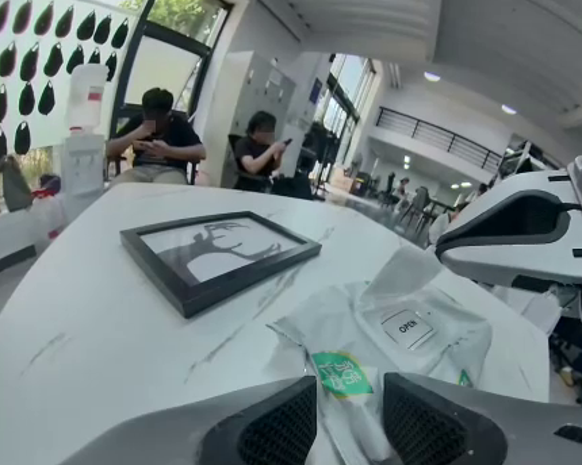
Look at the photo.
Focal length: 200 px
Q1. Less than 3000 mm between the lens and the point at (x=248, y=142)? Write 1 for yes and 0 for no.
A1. 1

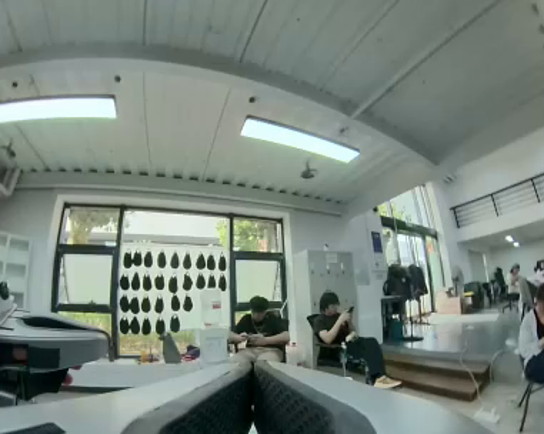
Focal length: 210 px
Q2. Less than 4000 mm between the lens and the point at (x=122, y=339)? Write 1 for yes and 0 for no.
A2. 1

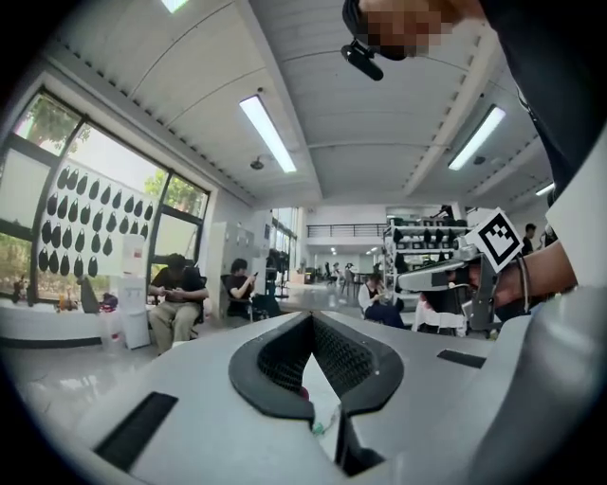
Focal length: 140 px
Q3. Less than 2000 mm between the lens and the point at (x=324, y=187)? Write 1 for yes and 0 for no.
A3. 0

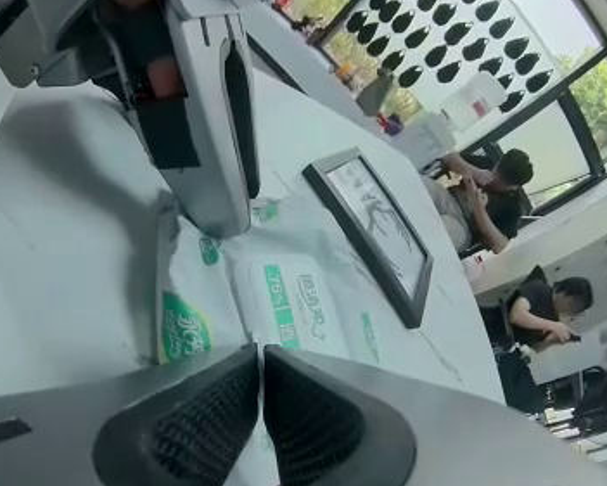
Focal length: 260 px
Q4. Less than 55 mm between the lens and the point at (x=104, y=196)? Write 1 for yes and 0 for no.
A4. 0

